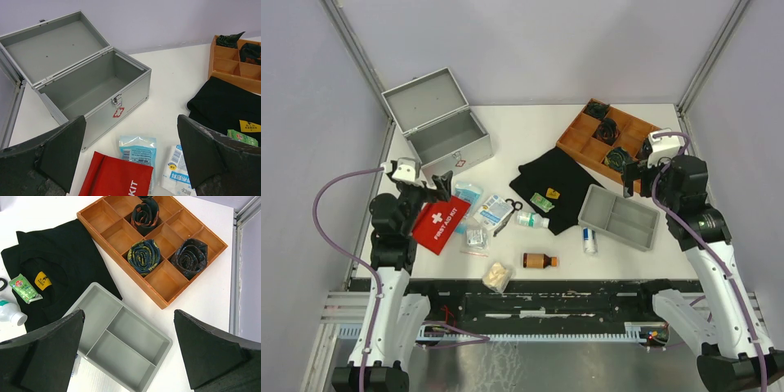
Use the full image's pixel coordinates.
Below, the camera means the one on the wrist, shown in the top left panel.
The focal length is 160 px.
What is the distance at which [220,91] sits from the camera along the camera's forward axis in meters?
0.49

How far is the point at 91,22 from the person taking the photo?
0.50m

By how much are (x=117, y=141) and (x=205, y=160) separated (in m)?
0.34

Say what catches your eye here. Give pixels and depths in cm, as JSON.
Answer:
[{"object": "blue packet", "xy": [137, 150], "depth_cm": 38.0}, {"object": "white-blue packet", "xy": [176, 171], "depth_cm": 34.9}, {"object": "pouch", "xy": [116, 179], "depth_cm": 31.9}]

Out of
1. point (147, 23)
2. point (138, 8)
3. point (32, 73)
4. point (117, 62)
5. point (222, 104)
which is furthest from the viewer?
point (147, 23)

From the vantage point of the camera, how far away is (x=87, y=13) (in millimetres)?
522

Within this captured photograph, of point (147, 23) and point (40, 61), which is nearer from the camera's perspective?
point (40, 61)

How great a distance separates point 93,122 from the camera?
355 mm

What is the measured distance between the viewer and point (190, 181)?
11.5cm

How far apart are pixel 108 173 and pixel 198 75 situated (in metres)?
0.45

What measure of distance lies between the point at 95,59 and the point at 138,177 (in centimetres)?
33.2

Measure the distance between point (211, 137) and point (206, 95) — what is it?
429 millimetres

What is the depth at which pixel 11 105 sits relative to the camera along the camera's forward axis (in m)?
0.52

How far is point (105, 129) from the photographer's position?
41.9 centimetres

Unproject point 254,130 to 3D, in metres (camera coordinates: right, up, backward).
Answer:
(0.298, -0.081, -0.385)

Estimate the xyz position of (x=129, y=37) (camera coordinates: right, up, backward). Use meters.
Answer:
(-0.012, 0.236, -0.627)

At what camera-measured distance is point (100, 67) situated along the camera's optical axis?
49.7cm

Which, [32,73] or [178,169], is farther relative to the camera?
[32,73]
